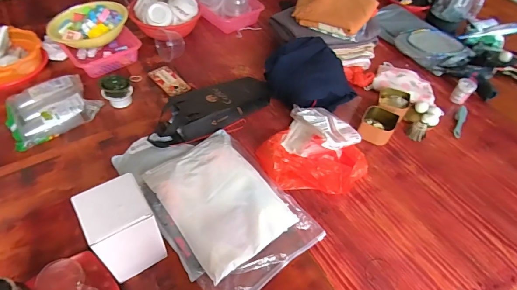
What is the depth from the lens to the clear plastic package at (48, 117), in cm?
91.8
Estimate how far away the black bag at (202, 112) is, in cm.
94.4
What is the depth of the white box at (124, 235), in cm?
63.0
